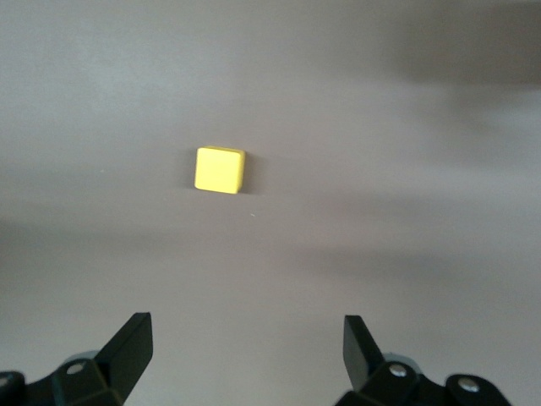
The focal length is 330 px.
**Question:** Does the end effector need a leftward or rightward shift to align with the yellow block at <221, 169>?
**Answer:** left

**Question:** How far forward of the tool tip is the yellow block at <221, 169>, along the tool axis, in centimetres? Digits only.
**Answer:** 23.2

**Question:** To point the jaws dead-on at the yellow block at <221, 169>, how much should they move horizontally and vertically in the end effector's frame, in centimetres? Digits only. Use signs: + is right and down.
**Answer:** -4.8, -7.4

